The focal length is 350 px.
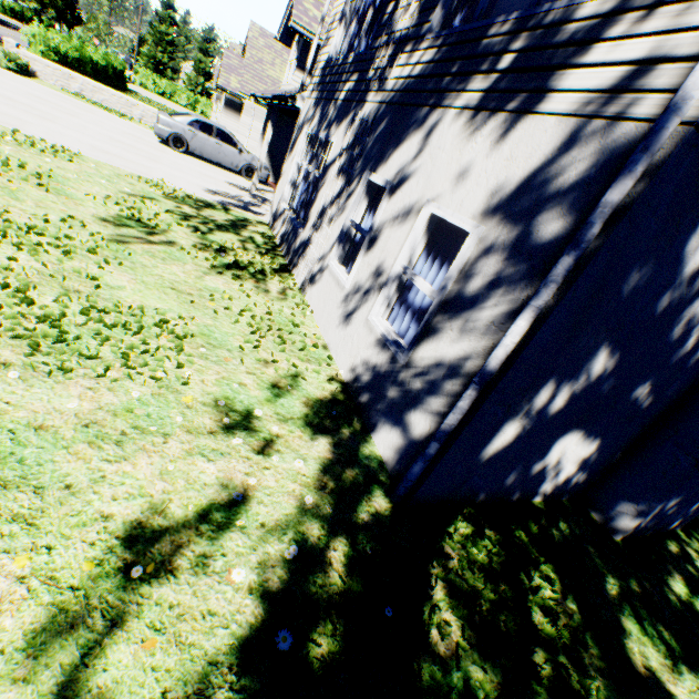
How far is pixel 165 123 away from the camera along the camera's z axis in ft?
47.1

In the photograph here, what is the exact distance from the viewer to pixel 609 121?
2453 millimetres

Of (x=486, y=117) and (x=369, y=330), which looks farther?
(x=369, y=330)

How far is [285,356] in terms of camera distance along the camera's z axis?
4.96 metres

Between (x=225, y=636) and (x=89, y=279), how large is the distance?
4410mm

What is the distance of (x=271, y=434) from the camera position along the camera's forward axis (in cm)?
359

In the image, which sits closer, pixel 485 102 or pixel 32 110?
pixel 485 102

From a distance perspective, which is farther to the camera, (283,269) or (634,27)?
(283,269)

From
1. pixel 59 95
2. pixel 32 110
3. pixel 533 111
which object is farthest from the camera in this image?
pixel 59 95

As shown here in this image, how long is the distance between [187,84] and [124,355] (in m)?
70.0

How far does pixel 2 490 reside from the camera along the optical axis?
223 cm

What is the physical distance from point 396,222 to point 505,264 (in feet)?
6.57

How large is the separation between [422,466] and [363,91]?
645 cm

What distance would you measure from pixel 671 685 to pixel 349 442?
11.4 ft

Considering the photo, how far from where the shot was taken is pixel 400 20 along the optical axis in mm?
5479

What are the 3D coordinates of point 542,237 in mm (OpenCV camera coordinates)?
(1494, -865, 2745)

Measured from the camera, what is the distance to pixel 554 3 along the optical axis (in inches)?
119

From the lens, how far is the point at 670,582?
14.0ft

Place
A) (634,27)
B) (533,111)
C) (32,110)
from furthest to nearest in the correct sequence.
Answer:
(32,110) → (533,111) → (634,27)

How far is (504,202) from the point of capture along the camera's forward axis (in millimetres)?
3127

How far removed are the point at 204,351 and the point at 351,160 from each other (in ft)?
13.8

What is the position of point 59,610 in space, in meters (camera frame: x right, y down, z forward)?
(-1.54, 1.39, 1.88)

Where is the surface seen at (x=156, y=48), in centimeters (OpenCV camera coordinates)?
(-2827, -4419, 5219)
